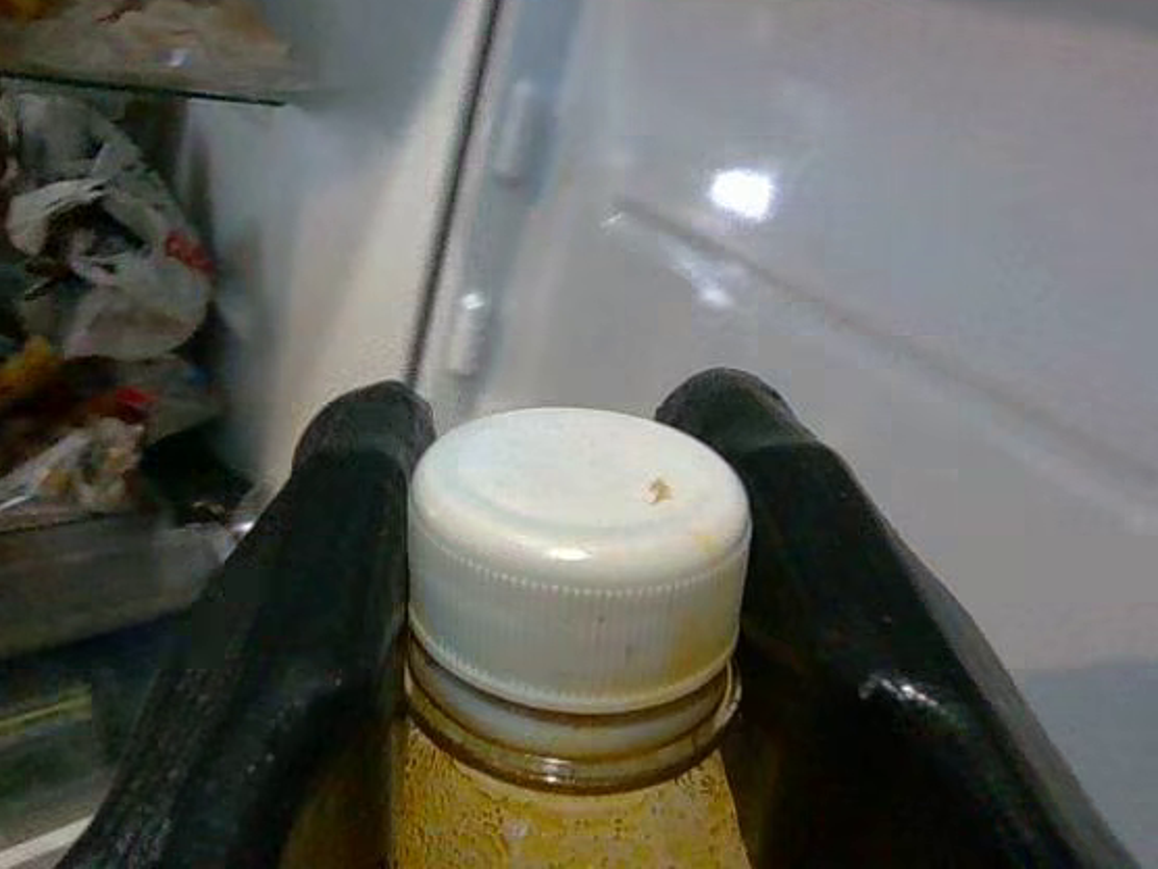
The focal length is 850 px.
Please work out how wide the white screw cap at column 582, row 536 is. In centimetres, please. 2.6cm.
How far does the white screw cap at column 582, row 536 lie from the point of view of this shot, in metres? 0.061m.
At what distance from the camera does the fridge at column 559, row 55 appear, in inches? 12.4in.
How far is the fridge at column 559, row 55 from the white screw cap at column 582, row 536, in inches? 11.1in.
